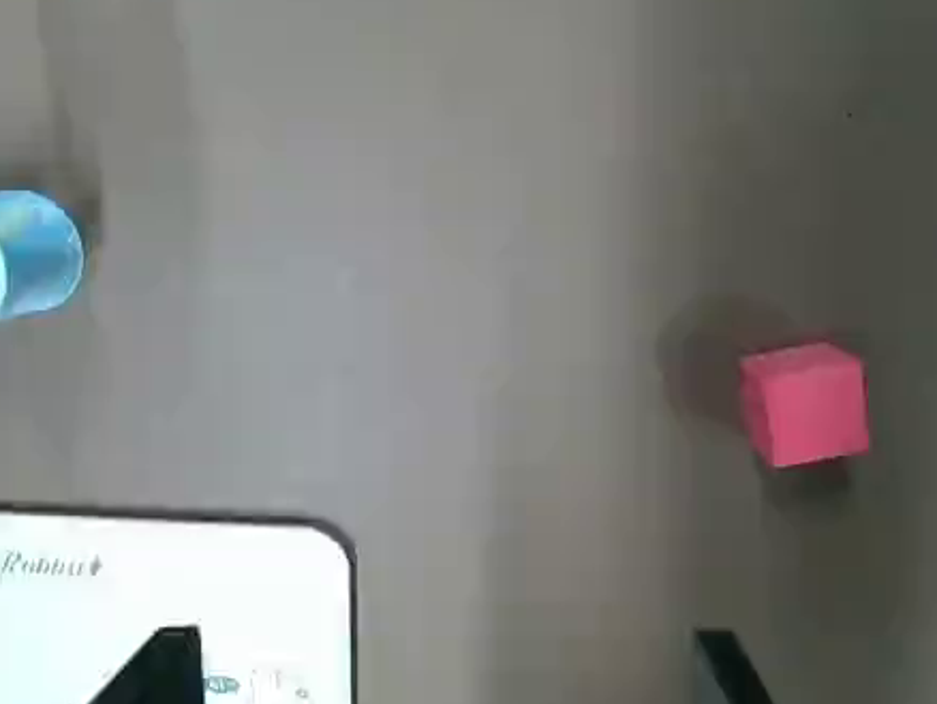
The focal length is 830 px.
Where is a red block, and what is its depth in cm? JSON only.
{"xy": [803, 394], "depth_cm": 51.5}
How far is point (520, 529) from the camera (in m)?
0.605
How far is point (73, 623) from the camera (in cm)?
62.3
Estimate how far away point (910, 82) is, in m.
0.531
